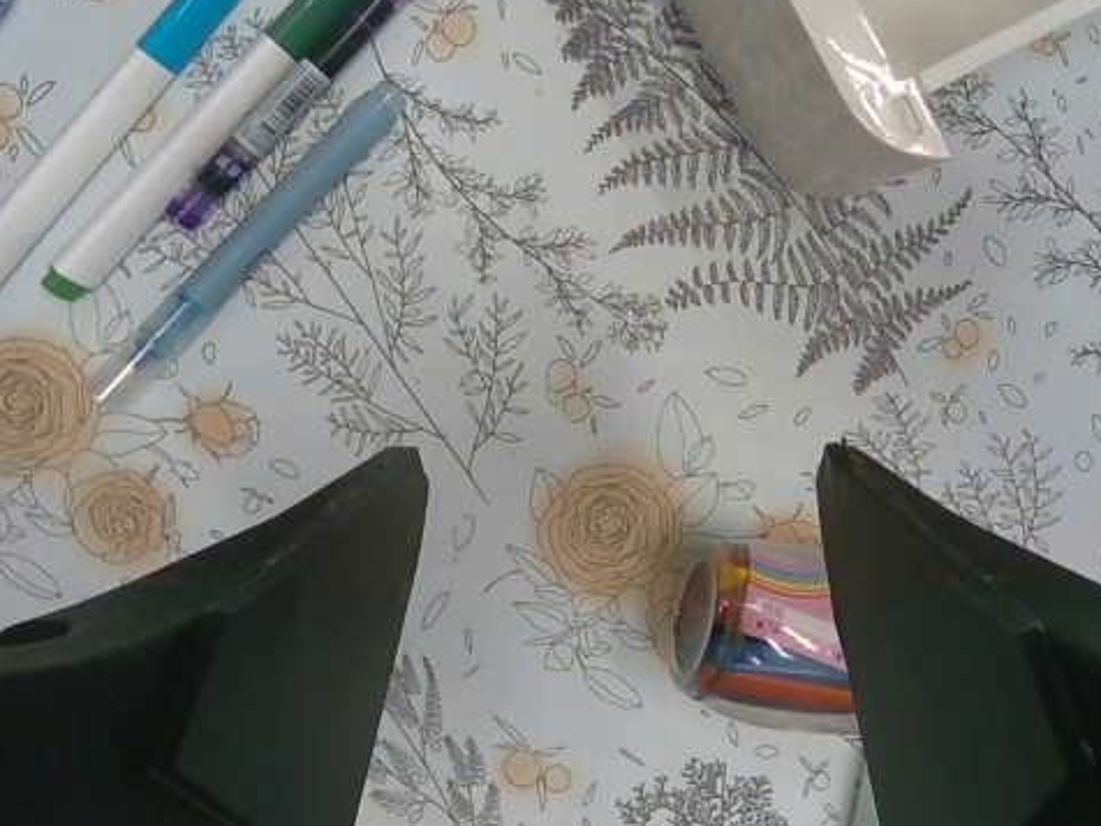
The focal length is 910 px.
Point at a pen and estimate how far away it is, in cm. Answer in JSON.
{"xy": [181, 315], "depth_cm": 25.0}
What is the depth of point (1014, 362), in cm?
28.1
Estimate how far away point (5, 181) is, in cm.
25.4
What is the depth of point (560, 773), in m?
0.274
